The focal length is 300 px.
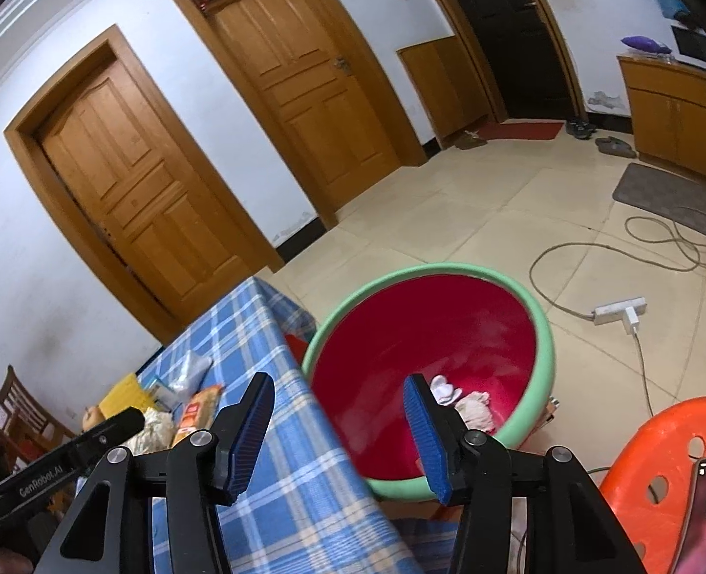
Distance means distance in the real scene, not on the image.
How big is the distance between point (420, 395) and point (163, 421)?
0.964ft

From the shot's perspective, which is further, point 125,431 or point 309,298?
point 309,298

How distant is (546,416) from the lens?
352mm

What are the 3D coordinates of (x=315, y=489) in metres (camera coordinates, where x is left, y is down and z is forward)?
(0.025, 0.142, 0.177)

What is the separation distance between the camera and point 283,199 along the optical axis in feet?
5.837

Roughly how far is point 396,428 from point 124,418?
14.60 inches

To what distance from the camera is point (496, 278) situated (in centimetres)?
27.0

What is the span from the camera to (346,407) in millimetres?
347

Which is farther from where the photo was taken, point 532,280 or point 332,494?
point 532,280

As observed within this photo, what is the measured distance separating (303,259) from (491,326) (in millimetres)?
1610

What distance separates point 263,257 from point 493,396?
1.701 m

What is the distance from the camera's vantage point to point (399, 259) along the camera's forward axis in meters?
1.361

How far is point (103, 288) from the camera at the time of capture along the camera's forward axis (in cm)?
136.9

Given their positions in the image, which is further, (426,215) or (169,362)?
(426,215)

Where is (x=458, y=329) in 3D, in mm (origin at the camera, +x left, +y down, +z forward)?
(-133, 53, 361)

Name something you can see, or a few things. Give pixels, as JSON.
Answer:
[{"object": "orange plastic stool", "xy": [680, 475]}]

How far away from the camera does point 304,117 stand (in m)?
1.834

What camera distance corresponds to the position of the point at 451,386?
0.426 metres
